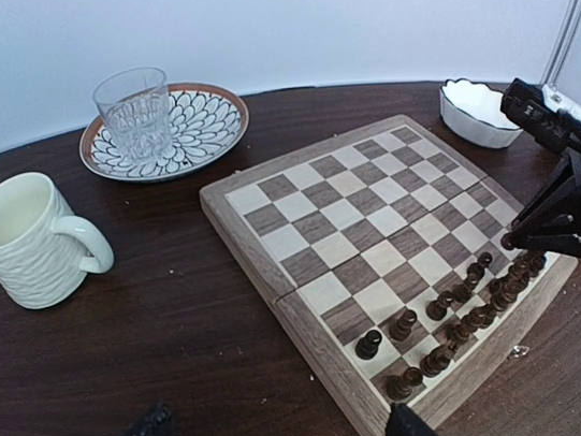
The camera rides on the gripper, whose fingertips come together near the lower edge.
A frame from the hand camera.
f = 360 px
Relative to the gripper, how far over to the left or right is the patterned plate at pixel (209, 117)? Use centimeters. Something like 9.1 cm to the left.
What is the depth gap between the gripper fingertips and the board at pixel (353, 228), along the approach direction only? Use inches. Close to 8.9 in.
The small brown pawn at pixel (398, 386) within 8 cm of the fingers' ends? Nope
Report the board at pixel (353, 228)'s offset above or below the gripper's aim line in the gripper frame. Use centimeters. The TCP, moving up or down in the end effector's frame to center on the board at pixel (353, 228), needs to go 3.6 cm down.
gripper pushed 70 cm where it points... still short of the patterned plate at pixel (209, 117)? Nope
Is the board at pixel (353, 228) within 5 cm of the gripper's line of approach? Nope
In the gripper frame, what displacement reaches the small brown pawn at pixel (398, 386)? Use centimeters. It's 8.0 cm to the right, 9.3 cm down and 9.5 cm forward.
